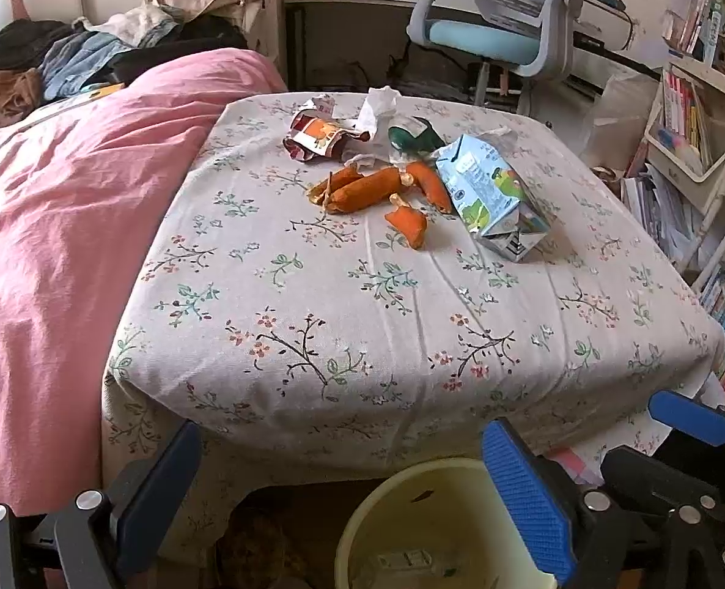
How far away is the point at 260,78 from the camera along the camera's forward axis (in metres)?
0.595

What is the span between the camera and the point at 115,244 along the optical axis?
0.253m

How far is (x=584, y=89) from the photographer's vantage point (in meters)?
0.867

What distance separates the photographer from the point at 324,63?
4.825ft

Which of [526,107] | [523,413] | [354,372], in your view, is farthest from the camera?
[526,107]

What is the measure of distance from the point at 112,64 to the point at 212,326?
0.807m

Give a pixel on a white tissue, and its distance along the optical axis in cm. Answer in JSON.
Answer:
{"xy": [379, 105], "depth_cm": 35.3}

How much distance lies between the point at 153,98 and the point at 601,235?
22.42 inches

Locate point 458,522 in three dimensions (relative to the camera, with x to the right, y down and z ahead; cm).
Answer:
(13.2, 29.6, 41.9)

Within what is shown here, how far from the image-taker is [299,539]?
44.6cm

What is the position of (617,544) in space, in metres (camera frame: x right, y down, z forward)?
(0.054, 0.050, 0.051)

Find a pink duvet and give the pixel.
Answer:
[7,227]

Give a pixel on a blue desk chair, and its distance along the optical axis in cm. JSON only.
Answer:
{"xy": [502, 25], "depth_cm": 69.6}

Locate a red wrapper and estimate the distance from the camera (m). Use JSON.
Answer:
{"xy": [315, 136], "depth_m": 0.373}

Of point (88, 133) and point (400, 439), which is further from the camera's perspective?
point (88, 133)

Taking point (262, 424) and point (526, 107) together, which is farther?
point (526, 107)

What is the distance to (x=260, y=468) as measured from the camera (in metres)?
0.324

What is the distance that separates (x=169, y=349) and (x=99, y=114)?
1.334 feet

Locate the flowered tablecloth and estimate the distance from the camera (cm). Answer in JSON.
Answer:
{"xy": [343, 319], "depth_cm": 22.3}

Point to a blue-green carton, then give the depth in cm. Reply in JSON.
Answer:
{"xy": [489, 197], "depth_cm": 27.7}

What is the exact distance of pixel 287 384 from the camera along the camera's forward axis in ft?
0.658

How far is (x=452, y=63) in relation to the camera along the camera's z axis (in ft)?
4.700

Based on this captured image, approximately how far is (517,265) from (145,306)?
0.270 meters
